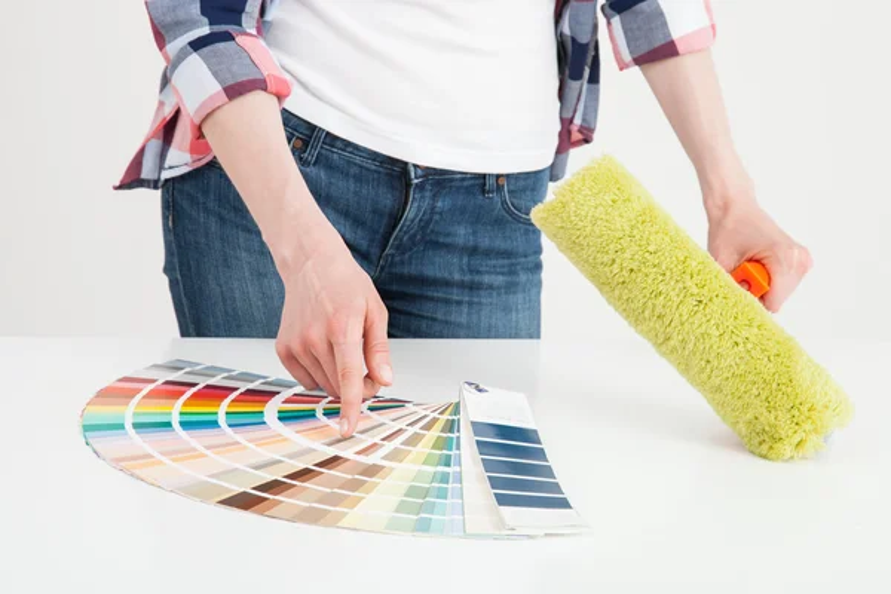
farther one between the shirt cuff at (223, 73) and the blue jeans - the blue jeans
depth reading for the paint roller - 1.2 meters
the shirt cuff at (223, 73) / the paint roller at (695, 311) distance - 0.4 meters
point-to-point distance the fanned paint sample card at (322, 464)–the blue jeans at (385, 230) - 0.5 meters
